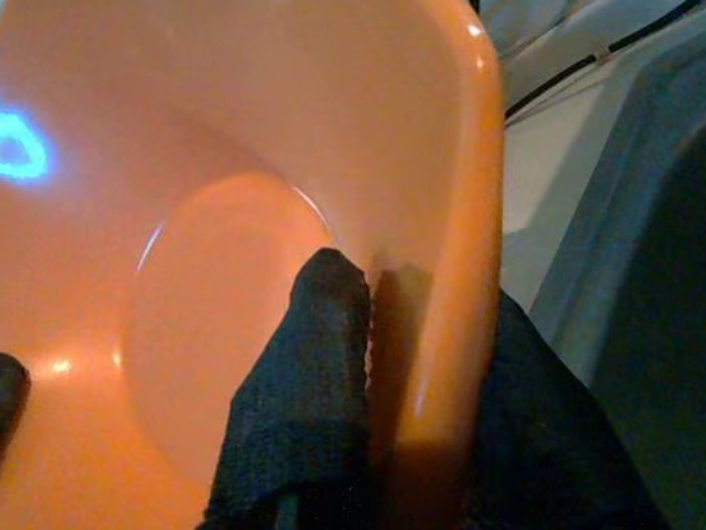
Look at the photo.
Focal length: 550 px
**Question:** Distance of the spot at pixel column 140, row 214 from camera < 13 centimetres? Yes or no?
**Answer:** No.

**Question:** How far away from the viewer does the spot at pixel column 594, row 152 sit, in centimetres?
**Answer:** Depth: 30.3 centimetres.

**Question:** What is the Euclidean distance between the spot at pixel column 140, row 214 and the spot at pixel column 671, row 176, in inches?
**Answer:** That's roughly 9.1 inches.

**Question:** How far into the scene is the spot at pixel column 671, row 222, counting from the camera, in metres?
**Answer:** 0.237 metres.

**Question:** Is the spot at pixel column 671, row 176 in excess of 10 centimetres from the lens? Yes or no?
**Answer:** Yes.

